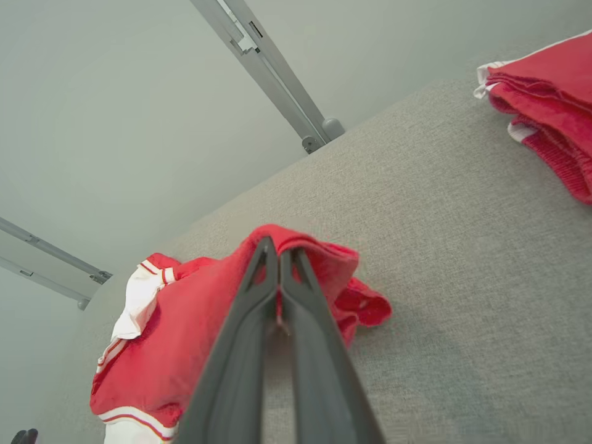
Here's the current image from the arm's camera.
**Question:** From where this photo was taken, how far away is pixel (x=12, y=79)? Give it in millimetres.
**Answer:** 529

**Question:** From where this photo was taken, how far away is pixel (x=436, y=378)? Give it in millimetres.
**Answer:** 187

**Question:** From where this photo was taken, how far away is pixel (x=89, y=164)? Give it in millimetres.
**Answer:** 695

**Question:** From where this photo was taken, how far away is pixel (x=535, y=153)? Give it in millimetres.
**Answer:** 232

